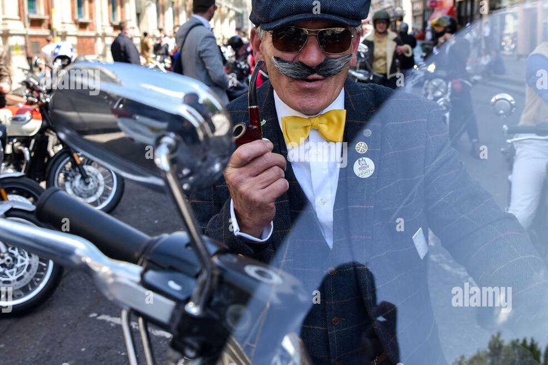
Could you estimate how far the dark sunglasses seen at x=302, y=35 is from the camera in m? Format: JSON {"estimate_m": 1.62}
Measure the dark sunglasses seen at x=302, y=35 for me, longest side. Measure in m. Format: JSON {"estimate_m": 0.13}
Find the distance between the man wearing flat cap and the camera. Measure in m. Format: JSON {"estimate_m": 1.63}
